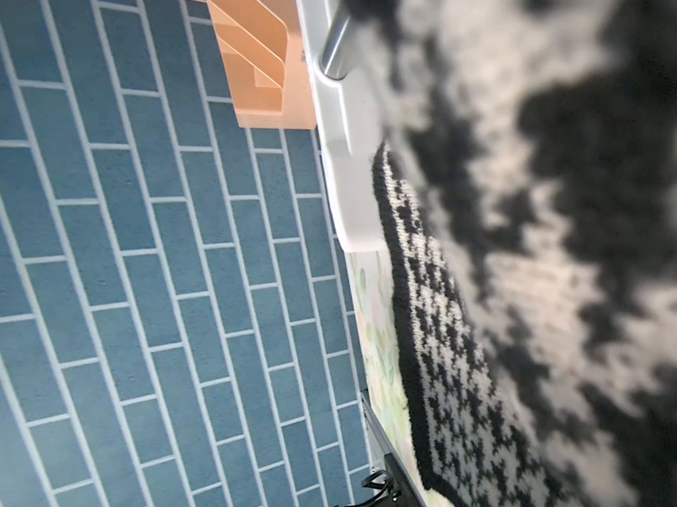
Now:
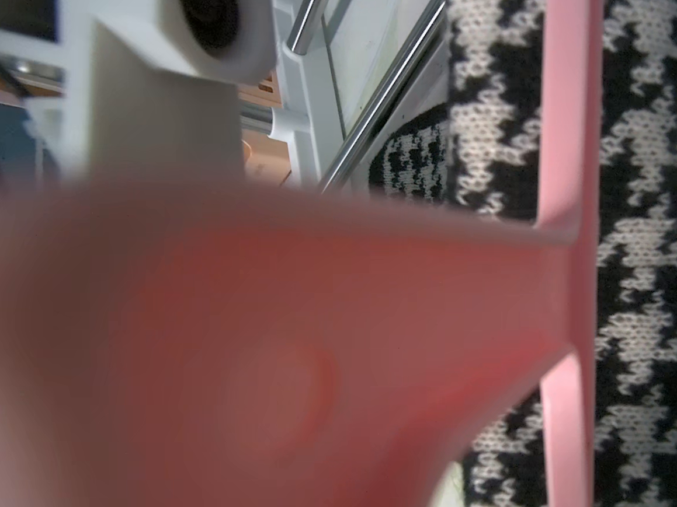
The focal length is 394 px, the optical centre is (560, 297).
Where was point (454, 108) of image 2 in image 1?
moved
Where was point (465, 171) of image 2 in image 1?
moved
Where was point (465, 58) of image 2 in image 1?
moved
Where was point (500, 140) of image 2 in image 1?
moved
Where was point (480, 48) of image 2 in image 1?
moved
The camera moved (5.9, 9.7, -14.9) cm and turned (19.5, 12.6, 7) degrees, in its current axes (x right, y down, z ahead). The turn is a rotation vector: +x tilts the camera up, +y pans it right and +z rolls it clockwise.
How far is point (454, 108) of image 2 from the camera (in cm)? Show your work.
Match in image 1: it moved, so can't triangulate
Estimated depth: about 9.5 cm
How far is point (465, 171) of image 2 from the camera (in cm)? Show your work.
Match in image 1: it moved, so can't triangulate
Estimated depth: about 9.5 cm
